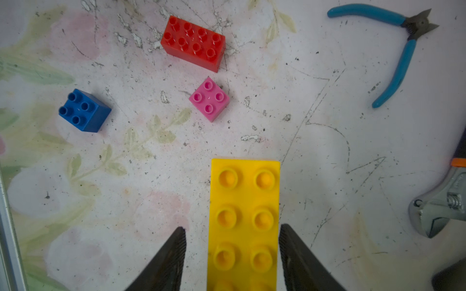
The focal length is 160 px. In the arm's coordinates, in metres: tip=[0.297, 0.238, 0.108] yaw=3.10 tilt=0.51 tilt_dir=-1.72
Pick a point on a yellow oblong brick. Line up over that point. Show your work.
Yellow oblong brick: at (243, 221)
Spot straight below the gripper: (231, 235)
Gap right in the image ≈ 0.003 m
Gap up in the image ≈ 0.016 m
Image right, in the arm's axes = (cos(yaw), sin(yaw)) = (cos(3.10), sin(3.10)) = (-0.999, 0.042)
Image up, in the arm's axes = (-sin(yaw), cos(yaw)) = (-0.042, -0.999)
Move = gap right · image right + gap up · image up = 0.003 · (-0.999, 0.042) + 0.016 · (-0.042, -0.999) = (-0.004, -0.016) m
Target = tip + move = (0.297, 0.238) + (-0.004, -0.016) = (0.293, 0.222) m
Length of the move = √((-0.004)² + (-0.016)²) = 0.016 m
Lined up already (within 0.02 m)? 0.016 < 0.02, so yes
